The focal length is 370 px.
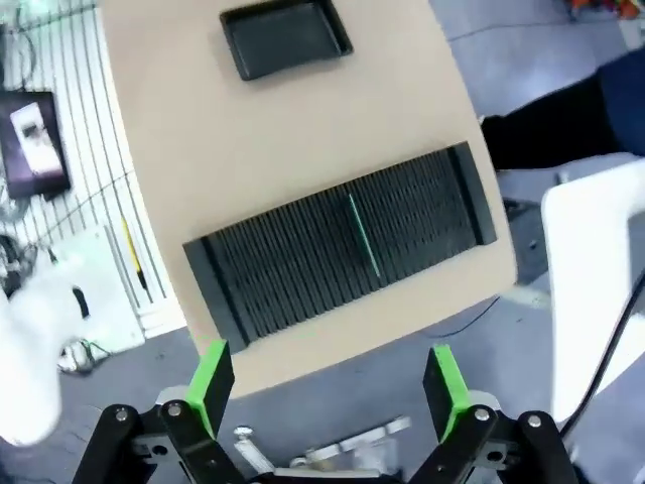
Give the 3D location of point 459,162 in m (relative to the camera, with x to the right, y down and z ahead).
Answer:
(0.229, -0.148, 0.559)

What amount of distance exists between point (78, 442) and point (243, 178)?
5.597 feet

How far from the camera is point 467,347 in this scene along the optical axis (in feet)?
5.461

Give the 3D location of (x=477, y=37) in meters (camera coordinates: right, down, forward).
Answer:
(0.819, -1.125, 1.541)

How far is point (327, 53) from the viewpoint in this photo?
1.787 feet

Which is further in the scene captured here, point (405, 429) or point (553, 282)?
point (405, 429)

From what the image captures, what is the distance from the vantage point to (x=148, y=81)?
19.45 inches

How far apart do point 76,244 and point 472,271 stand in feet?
2.510

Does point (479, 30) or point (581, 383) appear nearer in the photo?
point (581, 383)

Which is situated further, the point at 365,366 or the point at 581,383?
the point at 365,366

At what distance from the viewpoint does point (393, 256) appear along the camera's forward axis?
0.571 metres

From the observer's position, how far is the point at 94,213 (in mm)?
615

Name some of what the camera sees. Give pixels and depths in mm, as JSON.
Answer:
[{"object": "tray", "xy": [286, 38], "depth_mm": 530}, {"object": "rack", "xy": [303, 262], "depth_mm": 544}]

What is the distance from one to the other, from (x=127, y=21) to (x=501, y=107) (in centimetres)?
173.3

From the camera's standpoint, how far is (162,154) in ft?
1.675

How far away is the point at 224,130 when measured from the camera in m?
0.526

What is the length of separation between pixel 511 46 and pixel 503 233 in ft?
5.321

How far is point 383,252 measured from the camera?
1.863 feet
